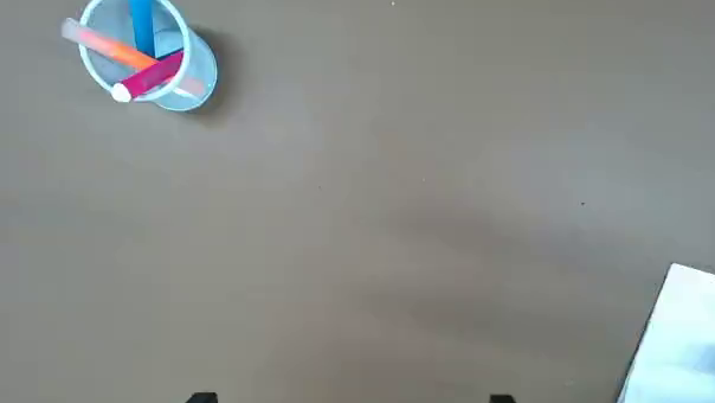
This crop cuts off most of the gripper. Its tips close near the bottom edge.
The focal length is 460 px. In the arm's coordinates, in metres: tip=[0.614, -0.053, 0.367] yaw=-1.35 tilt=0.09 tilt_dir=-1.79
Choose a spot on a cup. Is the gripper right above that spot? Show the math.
Cup: at (199, 75)
Where the gripper would land: (352, 243)
Gap right in the picture ~ -0.141 m
Gap up in the picture ~ 0.170 m
Picture right, in the arm's axes = (cos(yaw), sin(yaw)) = (cos(-1.35), sin(-1.35)) = (0.219, -0.976)
Picture up, in the arm's axes = (-sin(yaw), cos(yaw)) = (0.976, 0.219)
Move = gap right * picture right + gap up * picture up = -0.141 * (0.219, -0.976) + 0.170 * (0.976, 0.219) = (0.135, 0.175) m
Goal = tip + move = (0.614, -0.053) + (0.135, 0.175) = (0.749, 0.122) m
Distance to move = sqrt(0.135**2 + 0.175**2) = 0.221 m
Lined up (within 0.02 m)? 0.221 >= 0.02, so no
